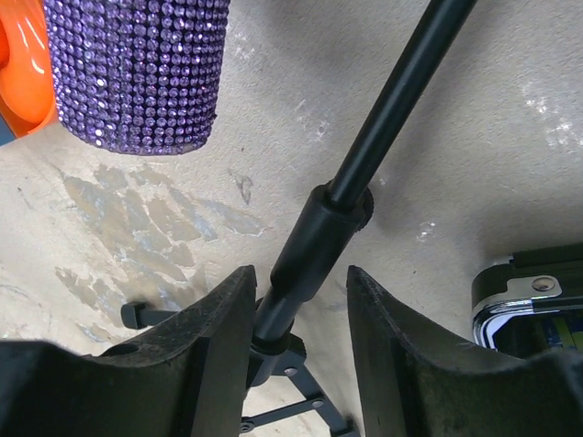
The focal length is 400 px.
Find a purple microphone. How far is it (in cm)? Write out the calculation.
Location: (134, 48)
Opposite edges: (53, 77), (218, 77)
Span in the image = 218 - 53 = 165 px
Physical span ≈ 3.1 cm
Distance from the camera = focal length × physical span / span in the image = 400 × 3.1 / 165 = 7.5 cm
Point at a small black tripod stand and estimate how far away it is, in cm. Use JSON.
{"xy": [334, 216], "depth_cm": 12.3}
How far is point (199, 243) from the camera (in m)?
0.20
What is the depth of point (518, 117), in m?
0.12
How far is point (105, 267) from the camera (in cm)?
24.3
